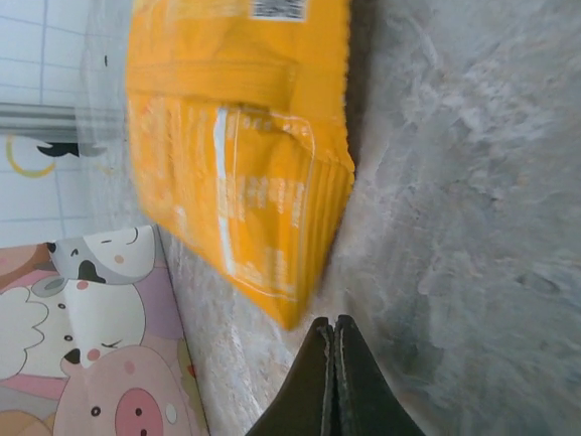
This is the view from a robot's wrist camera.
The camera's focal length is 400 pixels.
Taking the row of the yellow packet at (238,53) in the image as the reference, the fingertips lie below it.
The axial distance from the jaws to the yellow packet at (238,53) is 3 centimeters.
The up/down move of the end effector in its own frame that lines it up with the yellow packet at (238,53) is 6 centimeters up.
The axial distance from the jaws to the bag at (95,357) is 5 centimeters.
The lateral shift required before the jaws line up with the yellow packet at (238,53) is 2 centimeters left.
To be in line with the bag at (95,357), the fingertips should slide 11 centimeters left.
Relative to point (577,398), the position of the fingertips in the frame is higher.
